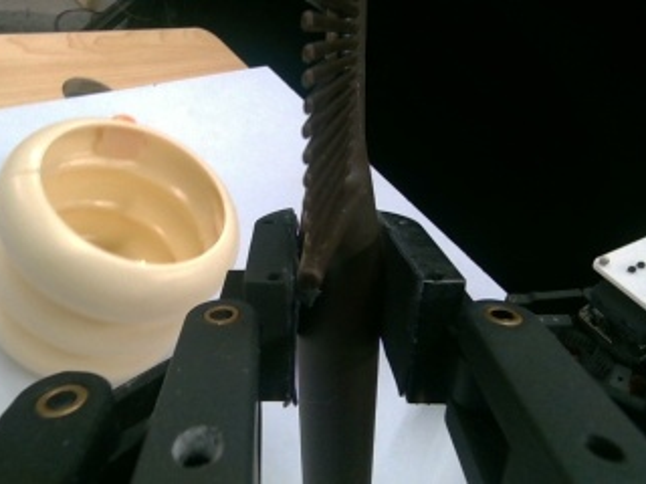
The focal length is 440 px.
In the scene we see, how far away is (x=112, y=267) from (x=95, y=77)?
1.036 ft

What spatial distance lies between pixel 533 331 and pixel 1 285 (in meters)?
0.19

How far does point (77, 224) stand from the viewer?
226 millimetres

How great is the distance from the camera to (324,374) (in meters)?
0.10

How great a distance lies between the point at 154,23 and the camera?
1.33 metres

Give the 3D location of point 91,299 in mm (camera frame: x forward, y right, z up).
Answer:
(155, -85, -21)

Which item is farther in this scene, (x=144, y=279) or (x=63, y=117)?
(x=63, y=117)

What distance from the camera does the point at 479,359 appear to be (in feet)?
0.23

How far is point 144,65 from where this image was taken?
0.44 m

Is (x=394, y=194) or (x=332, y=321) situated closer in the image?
(x=332, y=321)

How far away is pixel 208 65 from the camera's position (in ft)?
1.67

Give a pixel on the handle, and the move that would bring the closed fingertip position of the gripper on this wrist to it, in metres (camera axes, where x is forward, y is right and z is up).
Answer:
(340, 353), offset (-0.016, 0.003, -0.022)

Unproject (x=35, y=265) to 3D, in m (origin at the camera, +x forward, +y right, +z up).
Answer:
(0.149, -0.104, -0.008)

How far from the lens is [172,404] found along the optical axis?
0.175 feet

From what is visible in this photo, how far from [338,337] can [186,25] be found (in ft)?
4.85

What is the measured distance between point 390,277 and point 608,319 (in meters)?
0.29

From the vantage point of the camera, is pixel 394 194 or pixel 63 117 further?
pixel 394 194

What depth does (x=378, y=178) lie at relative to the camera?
21.25 inches
